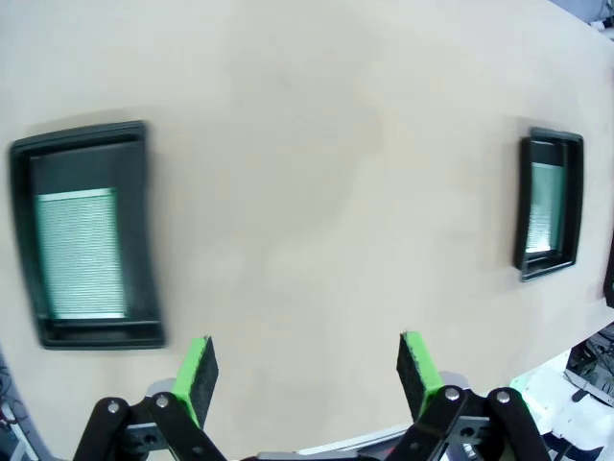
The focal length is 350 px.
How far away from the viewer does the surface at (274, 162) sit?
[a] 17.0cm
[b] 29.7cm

b

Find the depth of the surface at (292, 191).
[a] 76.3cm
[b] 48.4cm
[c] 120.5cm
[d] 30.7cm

d

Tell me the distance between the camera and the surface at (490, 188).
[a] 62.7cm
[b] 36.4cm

b

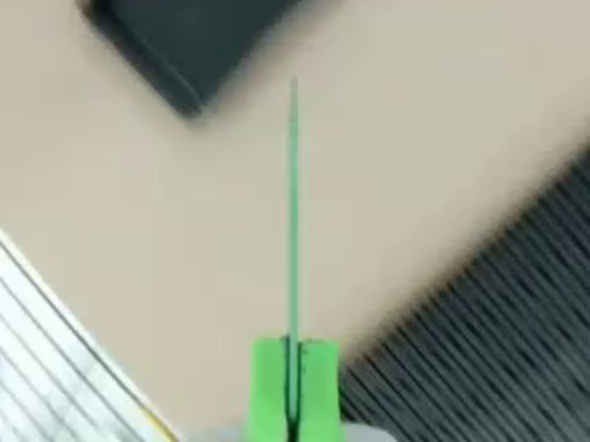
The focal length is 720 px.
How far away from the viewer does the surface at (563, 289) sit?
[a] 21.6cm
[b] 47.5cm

b

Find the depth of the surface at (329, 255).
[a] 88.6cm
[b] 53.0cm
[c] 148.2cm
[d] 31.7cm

b

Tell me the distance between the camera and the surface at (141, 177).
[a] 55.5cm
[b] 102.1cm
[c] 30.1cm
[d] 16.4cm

a

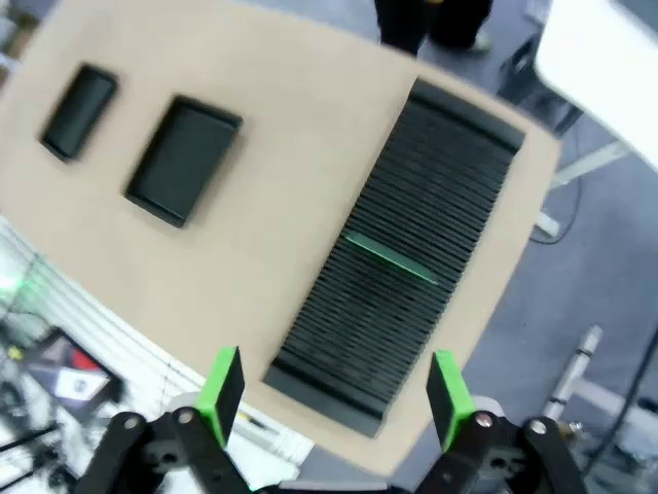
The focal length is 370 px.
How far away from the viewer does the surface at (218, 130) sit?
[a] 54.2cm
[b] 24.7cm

a

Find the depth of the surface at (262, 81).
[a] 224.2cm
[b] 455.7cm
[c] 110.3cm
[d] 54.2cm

d

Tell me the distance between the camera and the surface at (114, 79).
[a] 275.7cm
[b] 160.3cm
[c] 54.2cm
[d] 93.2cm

c

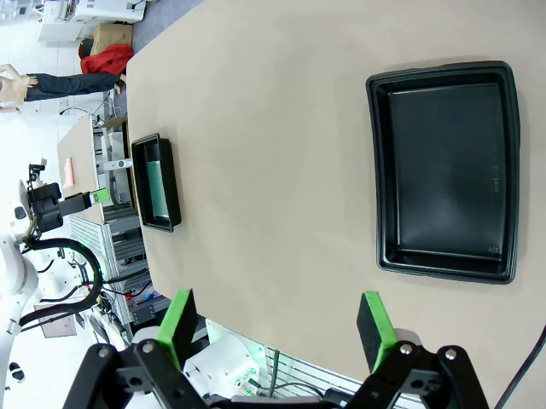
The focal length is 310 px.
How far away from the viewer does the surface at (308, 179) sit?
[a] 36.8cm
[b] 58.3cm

a

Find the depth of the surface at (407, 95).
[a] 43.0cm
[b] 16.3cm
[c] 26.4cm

c

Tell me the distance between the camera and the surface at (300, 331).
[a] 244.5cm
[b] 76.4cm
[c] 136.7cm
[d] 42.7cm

d

